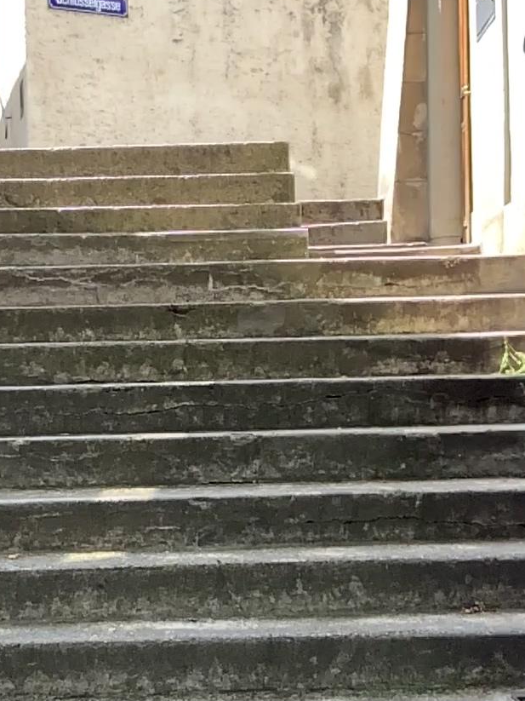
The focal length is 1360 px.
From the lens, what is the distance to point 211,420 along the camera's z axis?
4.53m

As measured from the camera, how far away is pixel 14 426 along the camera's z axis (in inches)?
175

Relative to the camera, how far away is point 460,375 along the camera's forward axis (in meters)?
4.80

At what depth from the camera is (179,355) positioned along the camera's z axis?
4.96 m

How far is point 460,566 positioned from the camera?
3.87 meters

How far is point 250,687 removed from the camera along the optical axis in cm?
339

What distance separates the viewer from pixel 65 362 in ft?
16.1

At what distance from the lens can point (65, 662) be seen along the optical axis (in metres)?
3.45

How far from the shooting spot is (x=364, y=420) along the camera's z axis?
455cm
